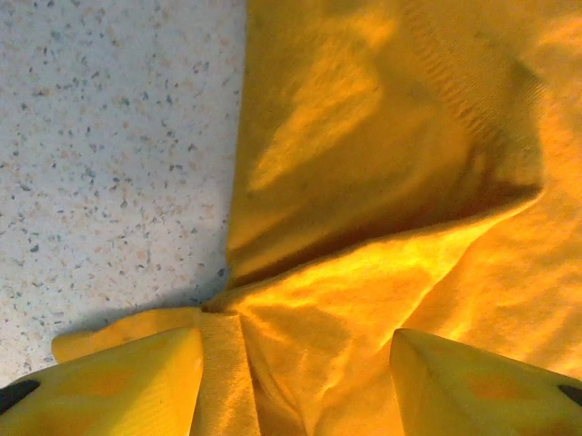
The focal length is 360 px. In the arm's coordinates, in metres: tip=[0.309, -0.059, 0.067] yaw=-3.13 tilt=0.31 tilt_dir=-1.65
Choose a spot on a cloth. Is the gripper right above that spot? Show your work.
Cloth: pixel (382, 136)
Going straight down, the gripper lands at: (293, 292)
Gap right in the picture ≈ 0.035 m
Gap up in the picture ≈ 0.058 m
Picture right, in the arm's axes = (cos(yaw), sin(yaw)) = (cos(-3.13), sin(-3.13)) = (-1.000, -0.012)
Picture up, in the arm's axes = (-sin(yaw), cos(yaw)) = (0.012, -1.000)
Move = gap right · picture right + gap up · picture up = 0.035 · (-1.000, -0.012) + 0.058 · (0.012, -1.000) = (-0.034, -0.058) m
New position = tip + move = (0.309, -0.059) + (-0.034, -0.058) = (0.275, -0.117) m
Length of the move = √((-0.034)² + (-0.058)²) = 0.067 m
Lined up (within 0.02 m)? 0.067 ≥ 0.02, so no
